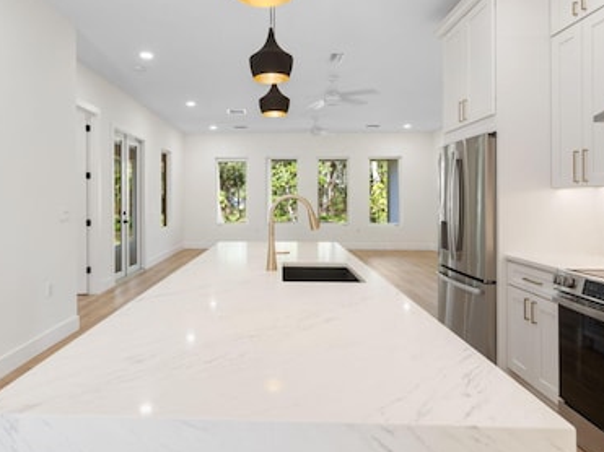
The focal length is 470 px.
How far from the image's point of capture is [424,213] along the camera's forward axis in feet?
35.4

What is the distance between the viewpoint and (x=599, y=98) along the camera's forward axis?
2.62m

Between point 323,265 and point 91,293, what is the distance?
4165 millimetres

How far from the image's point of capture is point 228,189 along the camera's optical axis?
421 inches

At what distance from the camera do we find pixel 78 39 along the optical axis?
4283mm

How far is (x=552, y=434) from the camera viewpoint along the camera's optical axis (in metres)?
0.84

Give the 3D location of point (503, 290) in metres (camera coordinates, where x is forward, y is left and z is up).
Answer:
(3.13, -1.26, -0.39)

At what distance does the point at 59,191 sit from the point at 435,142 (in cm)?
853

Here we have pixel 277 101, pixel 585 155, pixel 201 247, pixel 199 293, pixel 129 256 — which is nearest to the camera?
pixel 199 293

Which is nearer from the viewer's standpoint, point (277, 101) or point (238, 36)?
point (277, 101)

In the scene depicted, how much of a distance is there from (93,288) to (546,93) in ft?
17.2

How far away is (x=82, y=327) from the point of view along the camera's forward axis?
4.39 m

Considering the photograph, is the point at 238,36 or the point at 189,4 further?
the point at 238,36

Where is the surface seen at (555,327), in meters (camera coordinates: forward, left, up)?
(2.70, -1.35, -0.53)

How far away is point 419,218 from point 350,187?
5.54ft

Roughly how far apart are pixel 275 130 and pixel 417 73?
4.97 metres

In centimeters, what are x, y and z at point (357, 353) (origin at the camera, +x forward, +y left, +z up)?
(117, -13, -30)

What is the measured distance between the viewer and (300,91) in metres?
6.59

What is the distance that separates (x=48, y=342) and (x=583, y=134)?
13.4 feet

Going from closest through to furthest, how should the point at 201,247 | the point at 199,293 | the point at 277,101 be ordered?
the point at 199,293 → the point at 277,101 → the point at 201,247

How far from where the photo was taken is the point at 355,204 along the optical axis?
10709mm

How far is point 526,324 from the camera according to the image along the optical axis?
2952 mm

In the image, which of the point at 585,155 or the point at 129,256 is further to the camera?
the point at 129,256
